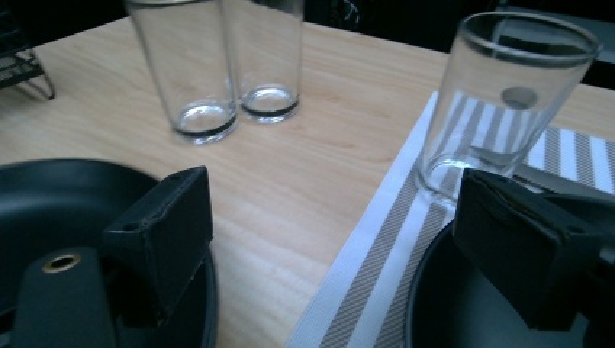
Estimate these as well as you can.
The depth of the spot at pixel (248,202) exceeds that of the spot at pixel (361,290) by 4.5 cm.
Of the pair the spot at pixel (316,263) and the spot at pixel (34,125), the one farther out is the spot at pixel (34,125).
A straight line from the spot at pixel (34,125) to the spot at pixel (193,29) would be 19.5 cm long.
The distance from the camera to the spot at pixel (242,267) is 18.2 cm.
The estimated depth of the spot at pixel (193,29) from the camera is 19.9 cm.
